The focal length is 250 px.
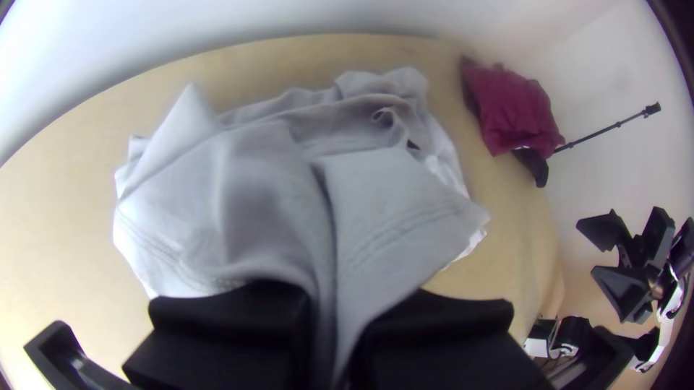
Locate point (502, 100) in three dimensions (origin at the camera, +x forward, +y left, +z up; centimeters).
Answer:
(33.7, -30.6, 17.6)

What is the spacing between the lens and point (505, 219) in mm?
362

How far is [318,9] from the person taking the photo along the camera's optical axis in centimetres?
34.4

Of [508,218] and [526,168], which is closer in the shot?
[508,218]

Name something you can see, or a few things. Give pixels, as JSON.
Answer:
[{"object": "grey t-shirt", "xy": [252, 180]}]

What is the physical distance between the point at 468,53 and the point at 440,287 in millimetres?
551

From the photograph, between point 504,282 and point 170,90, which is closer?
point 170,90

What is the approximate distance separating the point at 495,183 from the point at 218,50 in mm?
473

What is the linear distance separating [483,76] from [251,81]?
40.2 cm

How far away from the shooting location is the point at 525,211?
0.40 m

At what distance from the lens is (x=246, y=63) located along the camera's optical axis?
0.26 metres

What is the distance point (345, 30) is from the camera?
1.403ft

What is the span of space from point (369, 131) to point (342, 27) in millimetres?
322

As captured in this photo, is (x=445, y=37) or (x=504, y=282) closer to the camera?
(x=504, y=282)

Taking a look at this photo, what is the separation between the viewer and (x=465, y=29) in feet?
1.83

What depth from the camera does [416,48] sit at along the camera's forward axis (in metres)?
0.38

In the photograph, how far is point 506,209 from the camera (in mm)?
370

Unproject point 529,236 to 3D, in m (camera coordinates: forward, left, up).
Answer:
(0.392, -0.416, -0.076)
